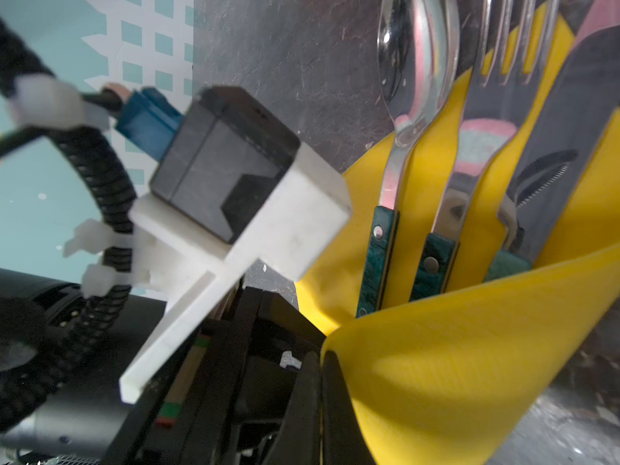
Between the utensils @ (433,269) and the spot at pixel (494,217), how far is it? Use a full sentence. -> The actual distance between the spot at pixel (494,217) and the utensils @ (433,269) is close to 3.0 centimetres.
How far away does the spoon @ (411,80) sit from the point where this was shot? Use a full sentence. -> The camera depth at the spoon @ (411,80) is 11.3 centimetres.
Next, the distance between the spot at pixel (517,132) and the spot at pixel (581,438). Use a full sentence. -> The Euclidean distance from the spot at pixel (517,132) to the spot at pixel (581,438) measures 9.9 centimetres.
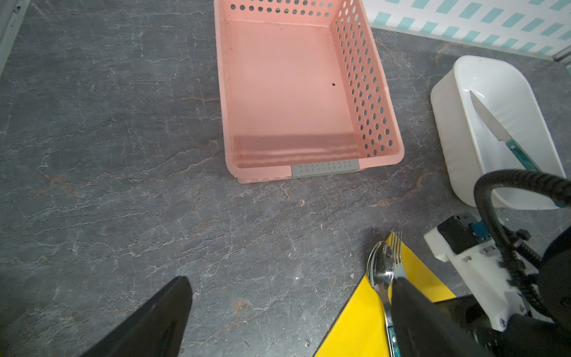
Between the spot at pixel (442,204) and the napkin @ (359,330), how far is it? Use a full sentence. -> The actual distance between the napkin @ (359,330) and the spot at pixel (442,204) is close to 22.7 centimetres.
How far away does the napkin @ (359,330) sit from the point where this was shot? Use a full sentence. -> The camera depth at the napkin @ (359,330) is 27.4 centimetres.
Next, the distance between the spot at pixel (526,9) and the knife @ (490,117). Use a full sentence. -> The Euclidean distance from the spot at pixel (526,9) to the knife @ (490,117) measures 27.2 centimetres.
